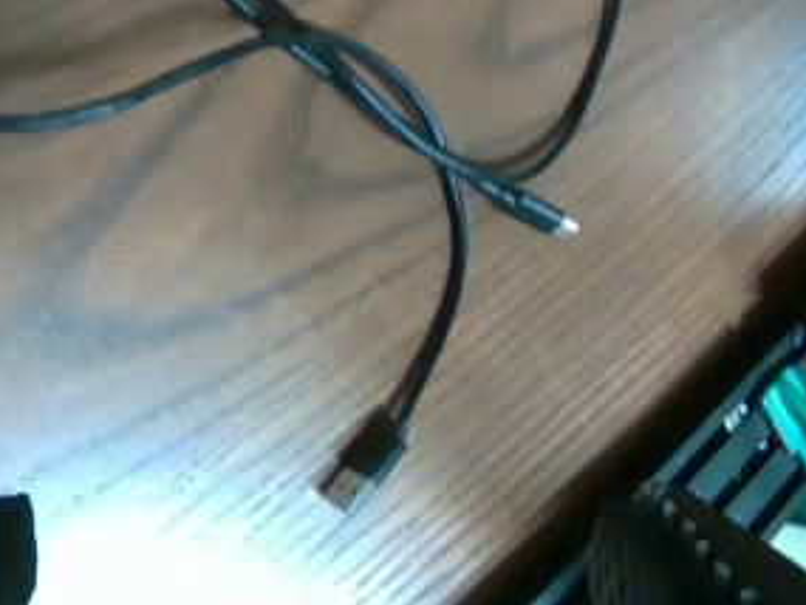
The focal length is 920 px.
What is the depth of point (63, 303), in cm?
27.4
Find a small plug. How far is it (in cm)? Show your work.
Pixel: (371, 453)
Endpoints: (332, 505), (395, 421)
Size in the image = √((395 - 332)² + (505 - 421)²) = 105 px
Actual size ≈ 3.5 cm
Distance from the camera = focal length · actual size / size in the image = 920 · 3.5 / 105 = 30.7 cm
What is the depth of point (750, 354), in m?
0.394
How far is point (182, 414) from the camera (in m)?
0.286
